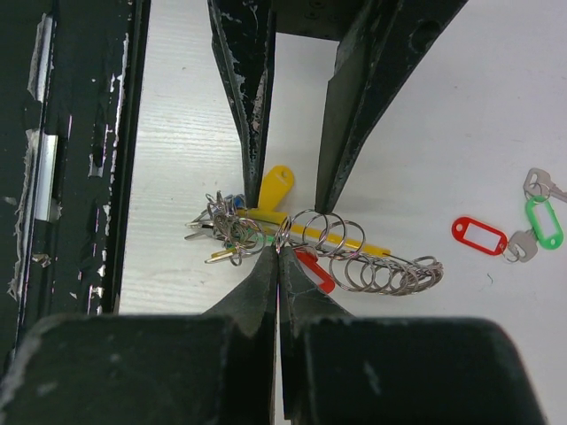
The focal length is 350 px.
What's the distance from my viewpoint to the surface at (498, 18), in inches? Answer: I'd estimate 11.9 inches.
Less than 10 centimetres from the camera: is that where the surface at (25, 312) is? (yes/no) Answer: no
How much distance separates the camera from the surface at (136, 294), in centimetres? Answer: Close to 27.5 centimetres.
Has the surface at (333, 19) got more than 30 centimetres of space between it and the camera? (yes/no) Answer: no
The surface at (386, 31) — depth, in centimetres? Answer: Looks like 9.9 centimetres.
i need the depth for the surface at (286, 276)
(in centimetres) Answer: Its depth is about 10.6 centimetres.
